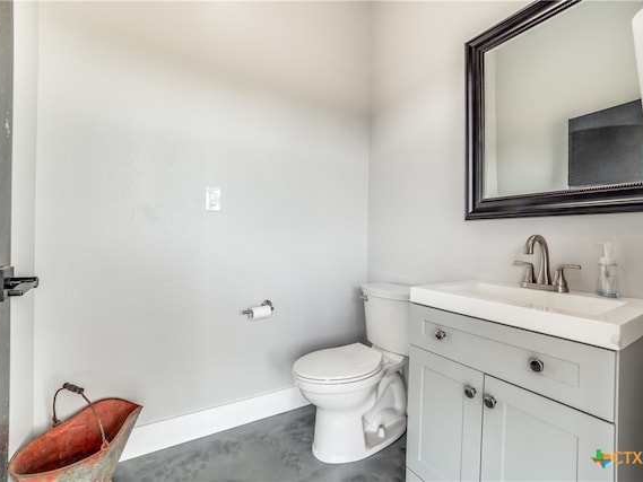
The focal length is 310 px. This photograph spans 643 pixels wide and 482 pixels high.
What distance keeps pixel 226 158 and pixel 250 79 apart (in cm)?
48

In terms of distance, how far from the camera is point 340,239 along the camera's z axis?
2.04 meters

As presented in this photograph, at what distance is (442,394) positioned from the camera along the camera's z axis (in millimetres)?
1088

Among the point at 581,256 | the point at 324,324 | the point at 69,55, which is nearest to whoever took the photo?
the point at 581,256

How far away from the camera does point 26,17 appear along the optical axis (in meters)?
1.12

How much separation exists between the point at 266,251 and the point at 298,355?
673 millimetres

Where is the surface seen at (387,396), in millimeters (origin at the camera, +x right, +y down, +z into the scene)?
(353, 837, 1644)

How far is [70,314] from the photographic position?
1330 mm

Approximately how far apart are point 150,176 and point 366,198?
1305mm

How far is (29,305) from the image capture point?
3.98 ft

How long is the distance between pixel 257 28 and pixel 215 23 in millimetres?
233

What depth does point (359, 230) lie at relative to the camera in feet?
6.95

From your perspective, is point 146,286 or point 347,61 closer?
point 146,286

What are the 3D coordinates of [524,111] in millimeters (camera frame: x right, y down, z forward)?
(860, -548, 1284)

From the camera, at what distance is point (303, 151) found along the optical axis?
1886 mm

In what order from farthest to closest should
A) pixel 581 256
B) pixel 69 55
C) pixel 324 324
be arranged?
pixel 324 324 → pixel 69 55 → pixel 581 256

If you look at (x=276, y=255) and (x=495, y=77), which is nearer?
(x=495, y=77)

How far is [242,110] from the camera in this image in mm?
1686

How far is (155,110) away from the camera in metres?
1.47

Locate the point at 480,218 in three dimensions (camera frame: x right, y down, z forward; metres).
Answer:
(0.74, -0.10, 1.41)

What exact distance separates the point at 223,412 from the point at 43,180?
1.37 m

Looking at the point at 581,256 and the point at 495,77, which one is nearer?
the point at 581,256

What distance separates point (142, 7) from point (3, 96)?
93cm
